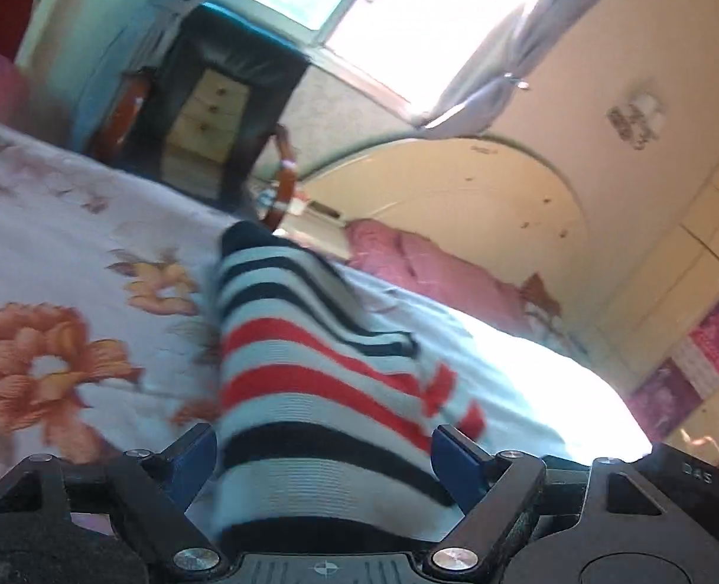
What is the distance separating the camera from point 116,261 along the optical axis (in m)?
0.282

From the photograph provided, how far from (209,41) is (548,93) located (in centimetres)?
138.3

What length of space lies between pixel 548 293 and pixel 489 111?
1263 millimetres

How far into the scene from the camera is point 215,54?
47.45 inches

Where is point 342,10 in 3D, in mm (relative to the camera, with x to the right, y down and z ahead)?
(-38, -1009, 1366)

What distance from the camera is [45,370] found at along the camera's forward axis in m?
0.183

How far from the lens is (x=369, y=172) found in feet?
5.637

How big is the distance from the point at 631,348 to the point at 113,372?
10.154 feet

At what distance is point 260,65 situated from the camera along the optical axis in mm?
1285

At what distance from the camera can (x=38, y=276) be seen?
0.734ft

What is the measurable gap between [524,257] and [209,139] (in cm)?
165.1

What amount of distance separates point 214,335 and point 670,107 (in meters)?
2.691

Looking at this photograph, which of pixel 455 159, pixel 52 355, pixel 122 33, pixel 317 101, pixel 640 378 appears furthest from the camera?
pixel 640 378

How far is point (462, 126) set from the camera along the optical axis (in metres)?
1.661

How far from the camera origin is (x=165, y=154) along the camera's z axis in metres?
1.219

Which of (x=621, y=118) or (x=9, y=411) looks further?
(x=621, y=118)

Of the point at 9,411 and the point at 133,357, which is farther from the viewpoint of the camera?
the point at 133,357

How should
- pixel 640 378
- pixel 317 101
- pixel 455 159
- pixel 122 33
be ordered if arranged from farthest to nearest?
pixel 640 378 → pixel 455 159 → pixel 317 101 → pixel 122 33

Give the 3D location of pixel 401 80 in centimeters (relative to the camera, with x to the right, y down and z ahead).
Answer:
(17.3, -82.0, 159.2)

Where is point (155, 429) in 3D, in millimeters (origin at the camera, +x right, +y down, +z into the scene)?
(-105, 70, 205)

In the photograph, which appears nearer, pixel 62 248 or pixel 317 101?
pixel 62 248

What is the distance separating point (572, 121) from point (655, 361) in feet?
5.429

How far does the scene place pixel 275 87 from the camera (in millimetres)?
1345
